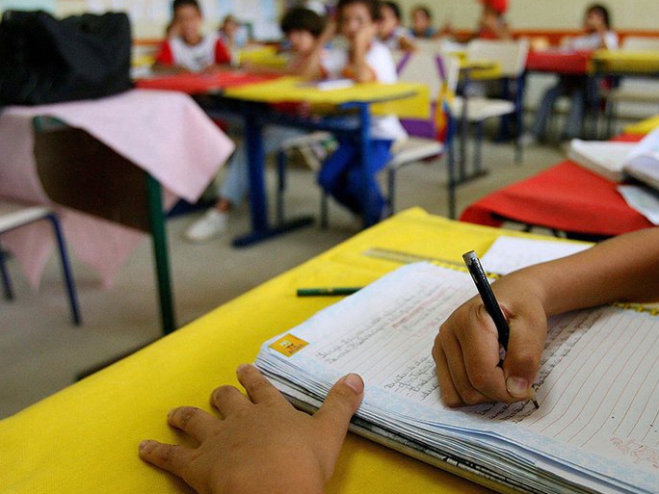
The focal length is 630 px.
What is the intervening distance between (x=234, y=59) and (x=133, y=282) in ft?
9.59

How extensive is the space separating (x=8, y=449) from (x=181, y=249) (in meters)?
2.55

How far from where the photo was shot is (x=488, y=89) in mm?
5537

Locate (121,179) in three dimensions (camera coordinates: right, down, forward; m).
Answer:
(-0.63, -0.21, 1.93)

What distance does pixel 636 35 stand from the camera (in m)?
5.65

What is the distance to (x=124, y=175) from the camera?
1.92 metres

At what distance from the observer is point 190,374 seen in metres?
0.57

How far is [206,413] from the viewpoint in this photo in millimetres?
476

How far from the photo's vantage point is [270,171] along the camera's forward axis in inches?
175

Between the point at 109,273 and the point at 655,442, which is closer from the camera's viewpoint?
the point at 655,442

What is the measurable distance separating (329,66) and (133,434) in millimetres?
2998

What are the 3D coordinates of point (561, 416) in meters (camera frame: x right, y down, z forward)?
(0.16, 0.12, 0.44)

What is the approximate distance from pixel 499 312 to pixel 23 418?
386mm

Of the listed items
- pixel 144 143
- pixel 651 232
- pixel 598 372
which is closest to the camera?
pixel 598 372

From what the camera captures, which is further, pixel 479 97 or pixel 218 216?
pixel 479 97

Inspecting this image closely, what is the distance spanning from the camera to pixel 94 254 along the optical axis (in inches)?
90.7

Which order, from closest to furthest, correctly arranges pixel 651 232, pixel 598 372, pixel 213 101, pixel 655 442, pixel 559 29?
1. pixel 655 442
2. pixel 598 372
3. pixel 651 232
4. pixel 213 101
5. pixel 559 29

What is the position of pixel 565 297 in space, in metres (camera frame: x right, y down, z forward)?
(0.22, 0.05, 0.58)

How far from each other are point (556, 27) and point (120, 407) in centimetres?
656

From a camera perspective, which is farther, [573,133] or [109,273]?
[573,133]

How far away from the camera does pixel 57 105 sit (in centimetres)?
175

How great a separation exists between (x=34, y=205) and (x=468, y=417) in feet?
6.01

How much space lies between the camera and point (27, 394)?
1.81 m
